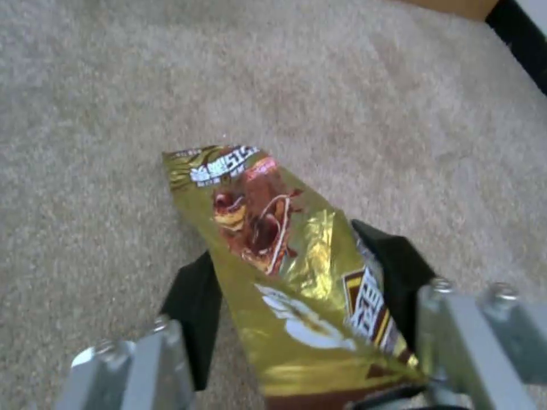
Query: How far back from the lens is pixel (176, 26) (cm)?
Result: 27.7cm
Query: dist pixel (27, 143) to pixel (19, 386) (cm)?
Result: 11.3cm
Query: Length of the straight line joining pixel (289, 143) and pixel (239, 62) (cm)?
Result: 8.6cm
Query: How far from the camera would you say pixel (438, 139) is (cm)?
Result: 35.0cm
Query: Which of the two, pixel (289, 143) or pixel (491, 50), is further from the camera?
Result: pixel (491, 50)
Query: What's the as-the-crow-flies distance from pixel (438, 139) to pixel (176, 26) (cm)?
Result: 32.1cm
